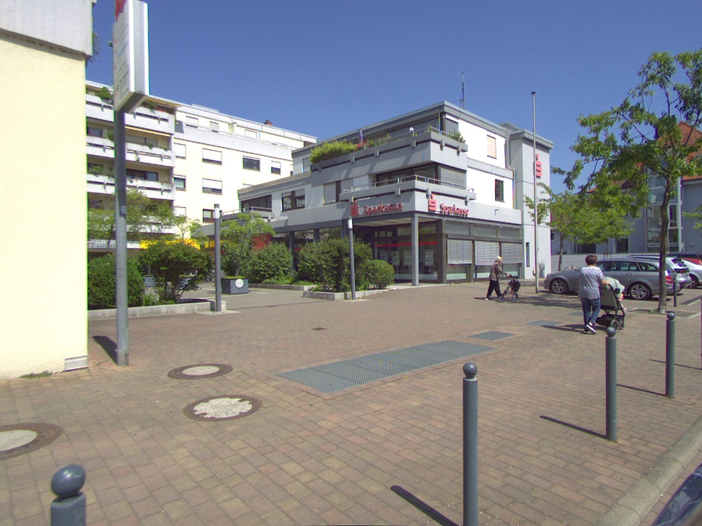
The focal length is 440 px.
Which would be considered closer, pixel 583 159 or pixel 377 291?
pixel 583 159

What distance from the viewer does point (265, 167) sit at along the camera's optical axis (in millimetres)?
44405

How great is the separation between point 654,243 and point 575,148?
88.9 ft

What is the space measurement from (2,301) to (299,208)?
84.6ft

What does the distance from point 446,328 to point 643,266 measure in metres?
10.7

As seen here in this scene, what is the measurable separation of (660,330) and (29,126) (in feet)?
37.0

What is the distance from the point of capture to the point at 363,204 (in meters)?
23.0

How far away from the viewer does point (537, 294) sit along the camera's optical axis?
16559 millimetres

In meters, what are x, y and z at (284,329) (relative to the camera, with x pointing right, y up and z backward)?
(-1.34, -1.29, -8.80)

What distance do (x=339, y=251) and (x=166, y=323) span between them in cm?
818

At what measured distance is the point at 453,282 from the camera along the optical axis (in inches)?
873

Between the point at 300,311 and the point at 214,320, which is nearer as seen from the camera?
the point at 214,320

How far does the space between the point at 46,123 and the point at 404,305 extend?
393 inches

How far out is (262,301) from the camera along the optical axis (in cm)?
1590

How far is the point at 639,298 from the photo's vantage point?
15500 millimetres

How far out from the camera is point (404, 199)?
21.0 m

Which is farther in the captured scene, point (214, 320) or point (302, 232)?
point (302, 232)

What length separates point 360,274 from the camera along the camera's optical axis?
62.7ft

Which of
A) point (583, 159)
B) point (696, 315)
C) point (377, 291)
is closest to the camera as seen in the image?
point (696, 315)

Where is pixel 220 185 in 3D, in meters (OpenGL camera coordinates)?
(-12.25, 7.04, -41.02)

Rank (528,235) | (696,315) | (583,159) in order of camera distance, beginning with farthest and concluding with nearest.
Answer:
(528,235) → (583,159) → (696,315)

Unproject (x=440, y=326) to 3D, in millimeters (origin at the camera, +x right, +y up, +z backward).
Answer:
(1911, -1304, -9275)

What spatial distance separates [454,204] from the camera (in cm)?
2273
